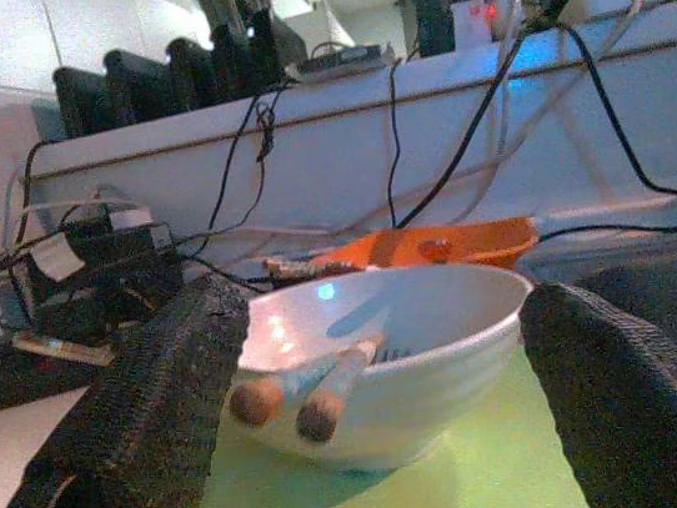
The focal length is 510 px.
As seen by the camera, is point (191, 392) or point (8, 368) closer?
point (191, 392)

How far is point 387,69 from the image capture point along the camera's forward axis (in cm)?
55.1

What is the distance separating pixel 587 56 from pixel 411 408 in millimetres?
419

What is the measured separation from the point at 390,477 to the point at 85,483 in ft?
0.569

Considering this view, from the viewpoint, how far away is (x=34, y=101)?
2.319 feet

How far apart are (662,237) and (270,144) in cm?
41.7

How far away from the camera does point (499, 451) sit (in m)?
0.211

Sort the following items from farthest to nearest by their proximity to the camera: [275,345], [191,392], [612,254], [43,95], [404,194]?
[43,95] > [404,194] > [612,254] > [275,345] > [191,392]

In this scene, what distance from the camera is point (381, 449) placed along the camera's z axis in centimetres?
19.1

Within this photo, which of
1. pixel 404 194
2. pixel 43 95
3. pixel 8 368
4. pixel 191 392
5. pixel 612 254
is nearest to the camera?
pixel 191 392

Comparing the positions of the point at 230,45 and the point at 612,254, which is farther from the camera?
the point at 230,45

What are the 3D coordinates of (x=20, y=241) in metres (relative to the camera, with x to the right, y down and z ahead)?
(-0.390, -0.015, 0.614)

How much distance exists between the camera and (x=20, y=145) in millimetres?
676

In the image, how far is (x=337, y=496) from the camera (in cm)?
20.1

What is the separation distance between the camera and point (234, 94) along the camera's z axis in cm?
65.1

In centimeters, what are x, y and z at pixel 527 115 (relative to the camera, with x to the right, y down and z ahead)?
(20.2, -14.8, 54.2)

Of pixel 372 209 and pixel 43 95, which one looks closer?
pixel 372 209

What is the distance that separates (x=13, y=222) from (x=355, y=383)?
653 millimetres

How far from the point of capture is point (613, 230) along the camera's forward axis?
0.541 m

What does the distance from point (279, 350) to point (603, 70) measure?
17.99 inches

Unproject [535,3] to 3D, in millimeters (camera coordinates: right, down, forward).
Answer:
(209, -267, 539)

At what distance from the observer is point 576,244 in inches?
21.26

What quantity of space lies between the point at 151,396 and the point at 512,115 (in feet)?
1.803
